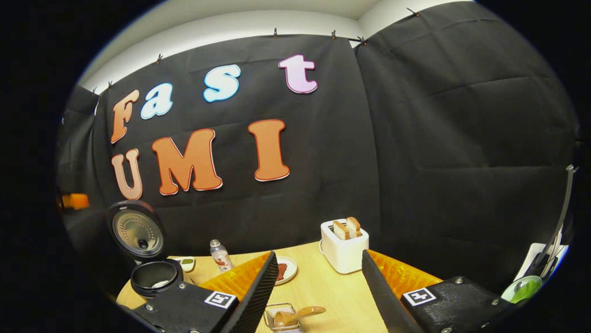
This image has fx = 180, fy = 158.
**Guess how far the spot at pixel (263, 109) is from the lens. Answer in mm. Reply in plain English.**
The scene depth at the spot at pixel (263, 109) is 795 mm.

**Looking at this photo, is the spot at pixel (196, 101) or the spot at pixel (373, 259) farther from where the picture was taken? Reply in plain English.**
Seen from the camera, of the spot at pixel (196, 101) and the spot at pixel (373, 259) the further one is the spot at pixel (196, 101).

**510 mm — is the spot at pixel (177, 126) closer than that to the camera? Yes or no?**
No

